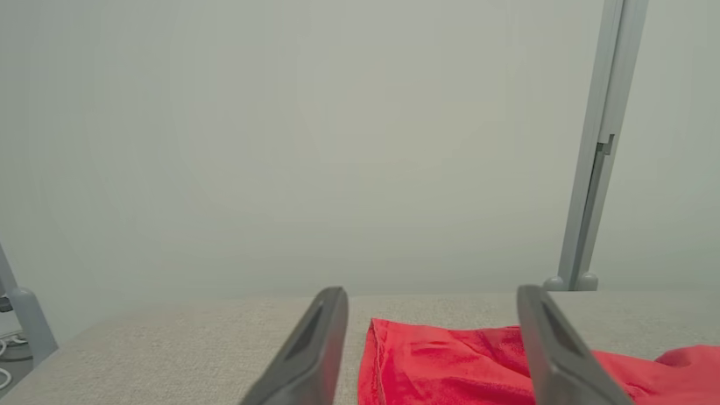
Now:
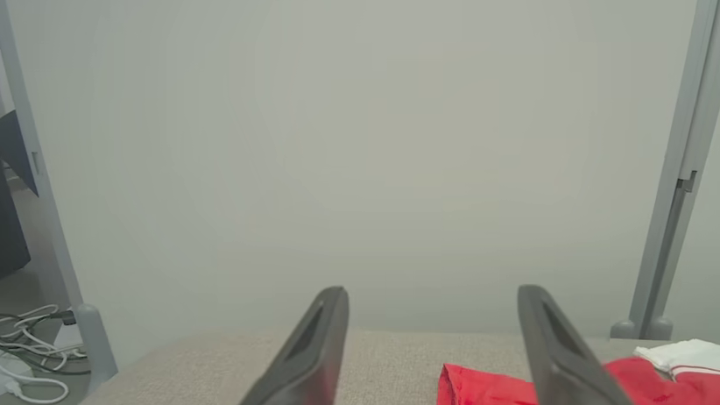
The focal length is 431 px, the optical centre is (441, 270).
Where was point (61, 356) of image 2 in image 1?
[0, 343]
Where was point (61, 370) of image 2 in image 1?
[2, 357]
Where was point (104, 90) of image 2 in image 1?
[18, 66]
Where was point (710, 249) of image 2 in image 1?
[630, 207]
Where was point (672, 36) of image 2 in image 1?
[587, 5]
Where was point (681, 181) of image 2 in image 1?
[601, 144]
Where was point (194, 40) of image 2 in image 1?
[110, 11]
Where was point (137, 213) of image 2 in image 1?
[66, 192]
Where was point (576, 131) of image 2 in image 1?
[501, 99]
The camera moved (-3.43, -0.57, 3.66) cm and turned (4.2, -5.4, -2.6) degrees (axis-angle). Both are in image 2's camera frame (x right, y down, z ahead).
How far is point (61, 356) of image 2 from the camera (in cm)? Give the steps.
Match in image 1: (0, 343)
Lens distortion: too large to triangulate
Depth ≈ 102.8 cm
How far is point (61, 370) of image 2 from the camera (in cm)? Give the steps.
Match in image 1: (2, 357)
Lens distortion: too large to triangulate
Depth ≈ 99.5 cm
